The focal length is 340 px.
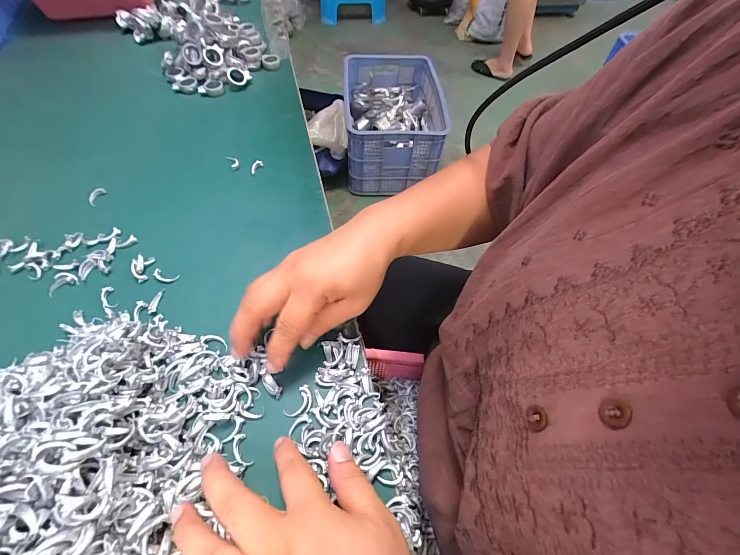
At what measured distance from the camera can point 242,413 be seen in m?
0.26

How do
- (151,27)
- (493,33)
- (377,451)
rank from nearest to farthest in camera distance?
(377,451) → (151,27) → (493,33)

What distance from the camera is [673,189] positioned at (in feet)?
0.54

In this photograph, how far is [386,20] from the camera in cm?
216.3

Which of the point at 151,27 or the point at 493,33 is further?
the point at 493,33

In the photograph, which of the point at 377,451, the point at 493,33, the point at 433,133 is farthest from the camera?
the point at 493,33

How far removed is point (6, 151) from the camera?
15.52 inches

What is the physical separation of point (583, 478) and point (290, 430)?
18.4 cm

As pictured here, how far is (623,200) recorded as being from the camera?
0.591 ft

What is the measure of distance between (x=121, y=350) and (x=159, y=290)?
7.4 cm

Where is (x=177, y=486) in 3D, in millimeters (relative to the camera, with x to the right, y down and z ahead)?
(-123, 134, 221)

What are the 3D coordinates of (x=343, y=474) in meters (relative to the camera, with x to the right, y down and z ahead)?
(-0.017, 0.122, 0.212)

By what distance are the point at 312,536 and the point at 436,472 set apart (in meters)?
0.17

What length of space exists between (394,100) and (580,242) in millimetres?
1310

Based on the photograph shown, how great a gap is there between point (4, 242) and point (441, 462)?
0.47 meters

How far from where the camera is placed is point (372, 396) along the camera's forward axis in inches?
10.59

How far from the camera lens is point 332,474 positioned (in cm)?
21.6

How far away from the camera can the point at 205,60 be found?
0.46 m

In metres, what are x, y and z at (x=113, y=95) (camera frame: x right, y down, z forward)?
(-0.338, -0.239, 0.453)

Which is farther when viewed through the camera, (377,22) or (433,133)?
(377,22)

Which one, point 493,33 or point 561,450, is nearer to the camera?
point 561,450

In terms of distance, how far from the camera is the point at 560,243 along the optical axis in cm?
20.1

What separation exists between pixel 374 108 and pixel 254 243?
1.14 metres
